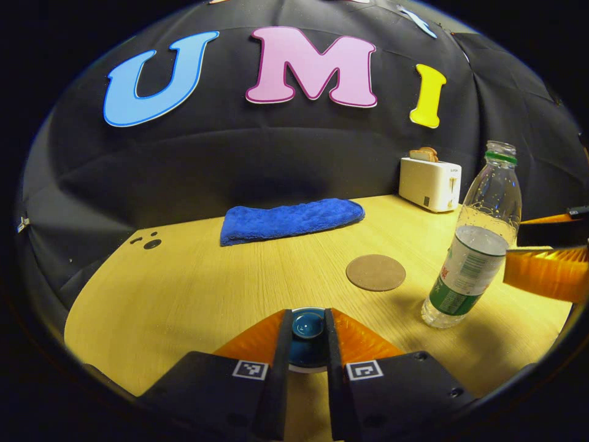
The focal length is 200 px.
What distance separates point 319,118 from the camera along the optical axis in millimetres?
474

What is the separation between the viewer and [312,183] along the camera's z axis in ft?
1.922

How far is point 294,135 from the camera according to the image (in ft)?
1.610

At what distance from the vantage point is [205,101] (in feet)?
1.211

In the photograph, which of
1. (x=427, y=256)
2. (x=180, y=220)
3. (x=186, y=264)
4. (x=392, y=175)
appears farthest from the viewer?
(x=392, y=175)

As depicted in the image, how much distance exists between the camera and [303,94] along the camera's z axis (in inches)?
16.70

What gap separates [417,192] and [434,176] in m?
0.104

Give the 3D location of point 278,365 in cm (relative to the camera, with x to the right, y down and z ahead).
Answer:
(-0.9, 7.3, 6.6)

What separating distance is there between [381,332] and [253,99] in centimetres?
57.4

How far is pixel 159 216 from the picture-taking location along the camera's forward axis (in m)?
0.524

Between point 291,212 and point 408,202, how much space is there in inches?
15.98

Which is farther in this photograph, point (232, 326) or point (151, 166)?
point (151, 166)

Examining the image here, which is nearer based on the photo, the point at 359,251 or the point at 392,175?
the point at 359,251

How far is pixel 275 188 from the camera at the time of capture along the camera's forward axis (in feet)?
1.859

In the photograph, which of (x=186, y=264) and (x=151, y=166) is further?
(x=151, y=166)

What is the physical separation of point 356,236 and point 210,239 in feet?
1.124

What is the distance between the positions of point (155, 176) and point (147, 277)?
1.035ft

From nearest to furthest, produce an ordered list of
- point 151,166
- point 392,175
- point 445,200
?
point 151,166 < point 445,200 < point 392,175

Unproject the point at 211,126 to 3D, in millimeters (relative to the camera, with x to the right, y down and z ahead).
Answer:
(-211, -268, 418)

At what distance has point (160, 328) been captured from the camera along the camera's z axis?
0.183m

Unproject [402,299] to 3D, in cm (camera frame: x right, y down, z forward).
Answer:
(14.5, 12.0, 22.1)

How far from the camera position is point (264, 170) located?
0.530 metres

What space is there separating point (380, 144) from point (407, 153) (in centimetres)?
13.0
